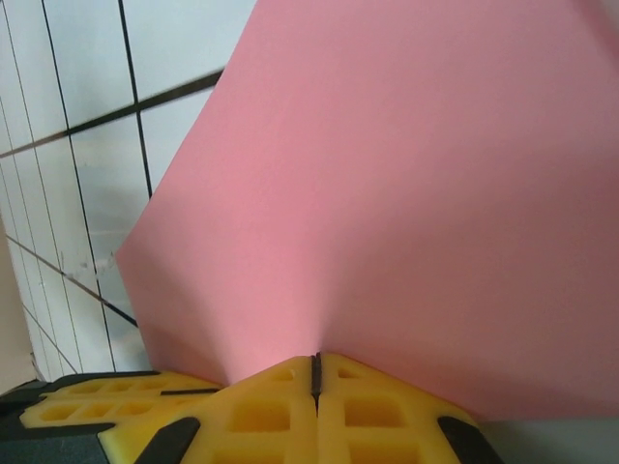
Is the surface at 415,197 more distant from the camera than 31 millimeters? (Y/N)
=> Y
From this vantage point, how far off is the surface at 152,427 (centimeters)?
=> I'd say 11.4 centimeters.
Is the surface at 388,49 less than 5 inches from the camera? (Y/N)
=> Y
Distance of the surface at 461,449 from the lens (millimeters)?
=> 54 millimeters.
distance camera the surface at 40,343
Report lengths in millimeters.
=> 495 millimeters, roughly.
